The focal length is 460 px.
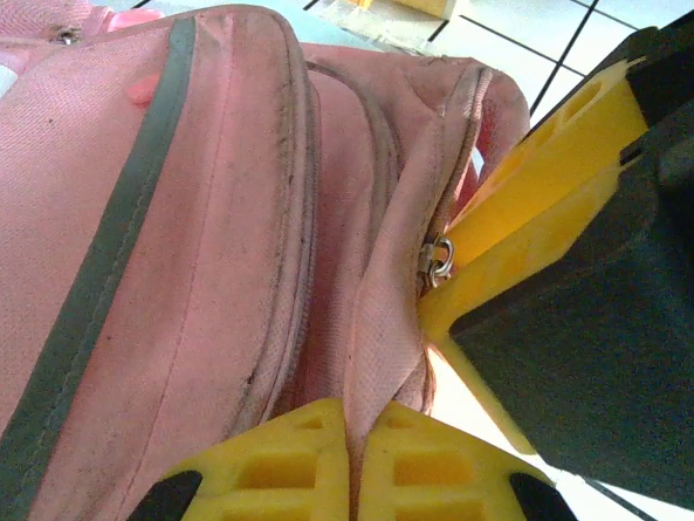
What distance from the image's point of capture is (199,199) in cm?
13.5

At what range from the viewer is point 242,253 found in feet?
0.39

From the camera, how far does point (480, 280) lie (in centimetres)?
8.3

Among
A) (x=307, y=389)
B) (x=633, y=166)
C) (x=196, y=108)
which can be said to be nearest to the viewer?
(x=633, y=166)

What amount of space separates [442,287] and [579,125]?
0.04 m

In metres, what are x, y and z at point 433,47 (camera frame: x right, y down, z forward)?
(0.070, -0.173, 0.374)

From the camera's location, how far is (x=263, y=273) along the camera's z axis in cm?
11.2

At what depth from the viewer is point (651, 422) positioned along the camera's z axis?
0.07m

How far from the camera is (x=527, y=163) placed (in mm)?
110

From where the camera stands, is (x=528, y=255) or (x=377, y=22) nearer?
(x=528, y=255)

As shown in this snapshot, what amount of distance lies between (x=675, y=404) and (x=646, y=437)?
0.033ft

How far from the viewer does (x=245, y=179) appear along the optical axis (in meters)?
0.13

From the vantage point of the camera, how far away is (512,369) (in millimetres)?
76

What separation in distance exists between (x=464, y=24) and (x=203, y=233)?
0.36 meters

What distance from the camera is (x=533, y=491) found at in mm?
61

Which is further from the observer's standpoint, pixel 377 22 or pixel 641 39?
pixel 377 22

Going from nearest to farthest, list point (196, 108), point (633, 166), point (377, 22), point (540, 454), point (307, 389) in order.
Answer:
point (633, 166) → point (540, 454) → point (307, 389) → point (196, 108) → point (377, 22)

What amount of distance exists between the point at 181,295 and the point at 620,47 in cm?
11.9

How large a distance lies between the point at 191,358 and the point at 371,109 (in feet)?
0.33

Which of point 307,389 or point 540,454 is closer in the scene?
point 540,454

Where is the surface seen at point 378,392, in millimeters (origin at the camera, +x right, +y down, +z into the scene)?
(5, 23, 80)

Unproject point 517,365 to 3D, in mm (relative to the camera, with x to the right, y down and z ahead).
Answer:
(27, 17, 75)

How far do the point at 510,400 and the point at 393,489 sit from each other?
3.1cm
